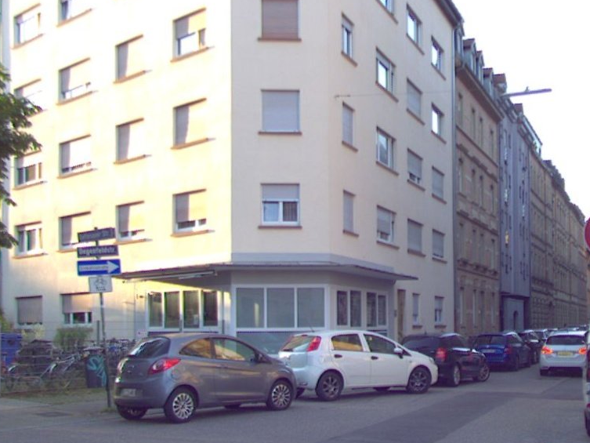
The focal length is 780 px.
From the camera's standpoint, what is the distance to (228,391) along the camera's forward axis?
45.2 ft

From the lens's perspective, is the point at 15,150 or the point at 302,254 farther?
the point at 302,254

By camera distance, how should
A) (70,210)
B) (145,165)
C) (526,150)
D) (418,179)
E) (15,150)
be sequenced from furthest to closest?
(526,150)
(418,179)
(70,210)
(145,165)
(15,150)

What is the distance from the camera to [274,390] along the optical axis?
574 inches

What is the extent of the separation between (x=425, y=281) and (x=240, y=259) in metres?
12.0

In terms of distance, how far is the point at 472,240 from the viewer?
41848 millimetres

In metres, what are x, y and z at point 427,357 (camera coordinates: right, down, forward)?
(3.13, 3.10, 18.01)

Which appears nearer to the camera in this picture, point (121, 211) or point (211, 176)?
point (211, 176)

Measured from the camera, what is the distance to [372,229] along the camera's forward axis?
89.7 ft

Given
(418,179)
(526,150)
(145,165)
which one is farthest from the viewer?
(526,150)

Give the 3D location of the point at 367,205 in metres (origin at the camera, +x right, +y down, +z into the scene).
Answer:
(2.54, -0.54, 26.96)

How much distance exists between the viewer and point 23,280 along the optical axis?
108 feet

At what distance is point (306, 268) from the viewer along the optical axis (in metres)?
22.7

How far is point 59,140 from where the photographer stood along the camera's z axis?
31.5 meters

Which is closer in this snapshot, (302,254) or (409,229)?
(302,254)

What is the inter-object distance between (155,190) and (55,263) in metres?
6.95

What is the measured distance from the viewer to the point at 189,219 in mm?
25410

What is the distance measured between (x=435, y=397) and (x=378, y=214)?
1215cm

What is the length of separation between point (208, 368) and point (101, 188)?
16.9 metres

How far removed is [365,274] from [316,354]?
27.8ft

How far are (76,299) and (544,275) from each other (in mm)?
48669

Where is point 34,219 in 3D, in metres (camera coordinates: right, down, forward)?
(-10.35, 0.01, 32.62)

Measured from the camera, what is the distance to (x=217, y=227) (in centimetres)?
2420
